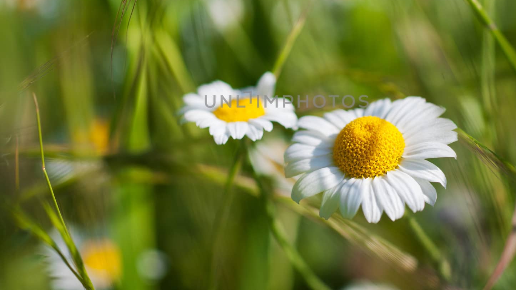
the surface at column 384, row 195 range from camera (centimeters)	12
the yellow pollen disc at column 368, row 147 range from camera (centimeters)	13
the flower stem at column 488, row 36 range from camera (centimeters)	17
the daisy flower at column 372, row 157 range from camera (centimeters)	13
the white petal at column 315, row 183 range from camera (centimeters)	13
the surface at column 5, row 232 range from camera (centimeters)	16
